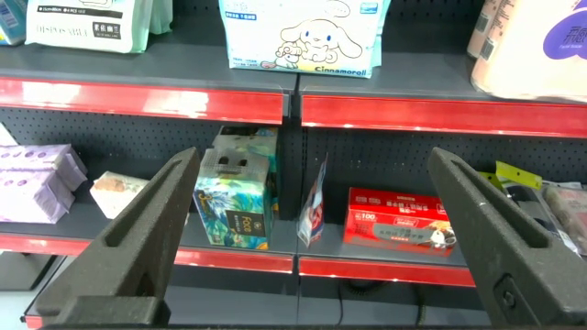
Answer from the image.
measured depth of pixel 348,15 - 361 mm
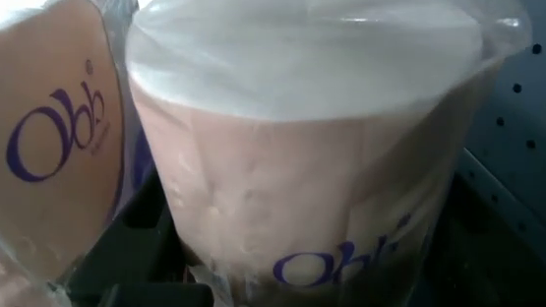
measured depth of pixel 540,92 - 196 mm
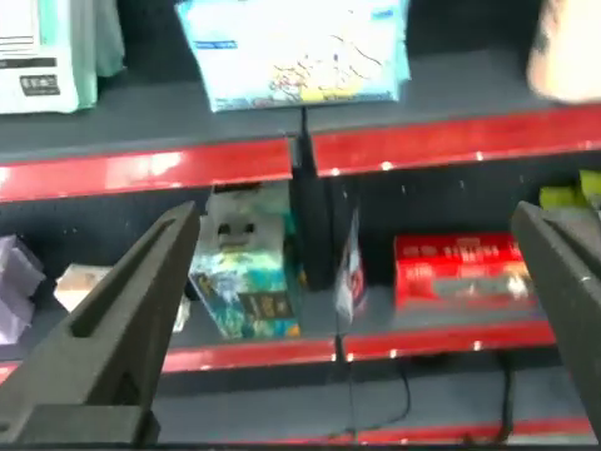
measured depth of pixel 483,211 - 838 mm
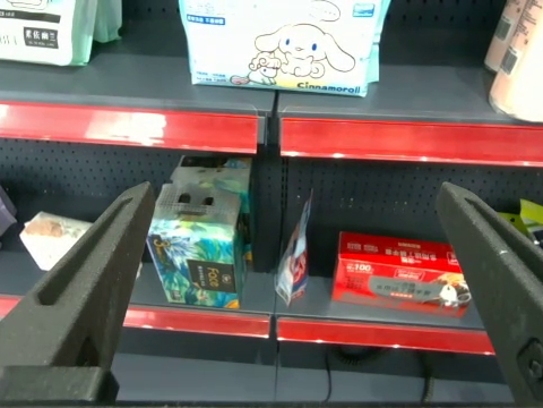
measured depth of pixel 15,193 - 887 mm
